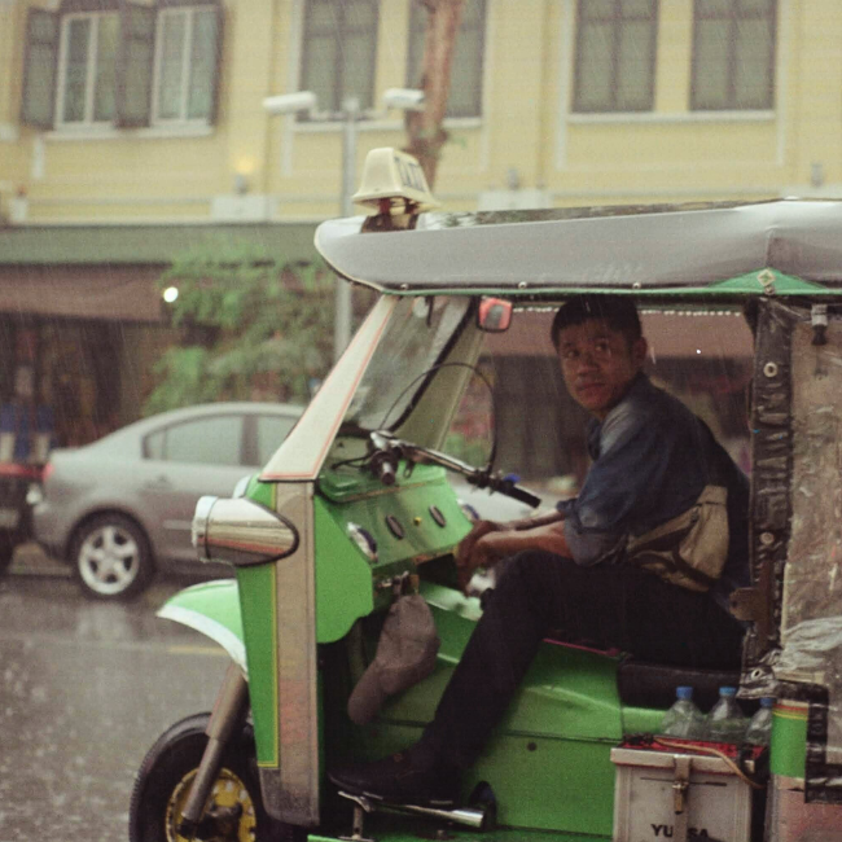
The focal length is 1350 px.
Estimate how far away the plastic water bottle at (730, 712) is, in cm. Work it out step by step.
Edge pixels: (728, 685), (728, 742)
Actual span ≈ 14.9 cm
Span in pixels = 742 - 685 = 57 px
Distance from the camera = focal length · actual span / span in pixels = 1350 · 14.9 / 57 = 352.9 cm
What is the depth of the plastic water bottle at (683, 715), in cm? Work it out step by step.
Edge pixels: (683, 685), (683, 739)
Actual span ≈ 14.0 cm
Span in pixels = 739 - 685 = 54 px
Distance from the camera = focal length · actual span / span in pixels = 1350 · 14.0 / 54 = 350.0 cm
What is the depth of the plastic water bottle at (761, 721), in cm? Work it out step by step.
Edge pixels: (762, 697), (756, 746)
Actual span ≈ 12.8 cm
Span in pixels = √((762 - 756)² + (746 - 697)²) = 49 px
Distance from the camera = focal length · actual span / span in pixels = 1350 · 12.8 / 49 = 352.7 cm
